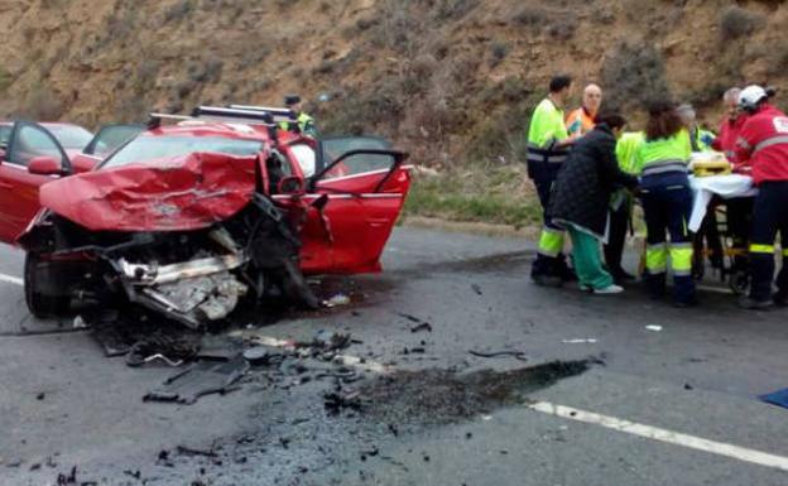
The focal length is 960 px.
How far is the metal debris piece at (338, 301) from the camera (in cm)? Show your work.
Endpoints: (322, 303), (350, 297)
Physical size ≈ 25.5 cm
Apparent size = √((350 − 322)² + (303 − 297)²) = 29 px
Distance from the camera = focal length × physical size ÷ apparent size = 960 × 25.5 ÷ 29 = 844.1 cm
